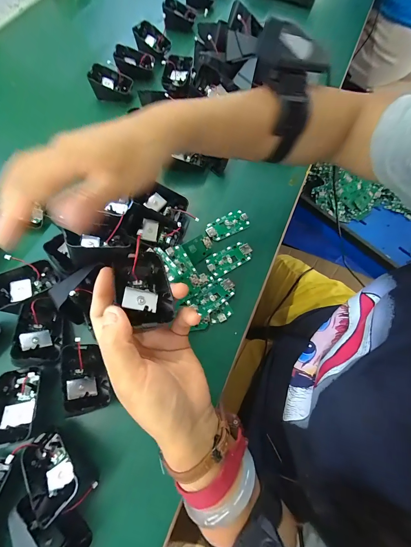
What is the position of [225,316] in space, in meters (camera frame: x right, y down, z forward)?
(0.024, 0.053, 0.313)

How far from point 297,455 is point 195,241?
0.267m

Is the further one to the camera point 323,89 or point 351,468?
point 323,89

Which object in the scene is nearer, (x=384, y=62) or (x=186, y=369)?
(x=186, y=369)

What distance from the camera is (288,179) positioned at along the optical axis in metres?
0.402

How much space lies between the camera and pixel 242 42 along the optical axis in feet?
1.319

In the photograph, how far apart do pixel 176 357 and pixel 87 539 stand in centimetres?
18.3

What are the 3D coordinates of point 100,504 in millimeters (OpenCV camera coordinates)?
(-100, 220, 243)

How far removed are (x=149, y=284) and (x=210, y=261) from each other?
0.131 m

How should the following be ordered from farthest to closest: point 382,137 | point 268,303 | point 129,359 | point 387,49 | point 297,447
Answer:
1. point 387,49
2. point 268,303
3. point 297,447
4. point 382,137
5. point 129,359

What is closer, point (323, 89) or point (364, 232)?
point (323, 89)

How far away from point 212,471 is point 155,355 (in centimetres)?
9.7

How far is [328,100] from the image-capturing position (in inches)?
9.78

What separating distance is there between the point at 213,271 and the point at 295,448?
0.220 m

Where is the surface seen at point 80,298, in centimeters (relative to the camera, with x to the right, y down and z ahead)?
(-14.3, 2.8, 29.2)

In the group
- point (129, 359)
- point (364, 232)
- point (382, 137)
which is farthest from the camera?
point (364, 232)

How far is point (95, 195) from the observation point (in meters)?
0.171

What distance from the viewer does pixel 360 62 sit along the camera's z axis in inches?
32.71

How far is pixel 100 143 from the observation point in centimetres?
17.3

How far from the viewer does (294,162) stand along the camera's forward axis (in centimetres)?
29.0

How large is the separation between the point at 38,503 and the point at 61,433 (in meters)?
0.052

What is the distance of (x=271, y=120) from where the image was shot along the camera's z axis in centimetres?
23.7

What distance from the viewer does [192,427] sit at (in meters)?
0.186
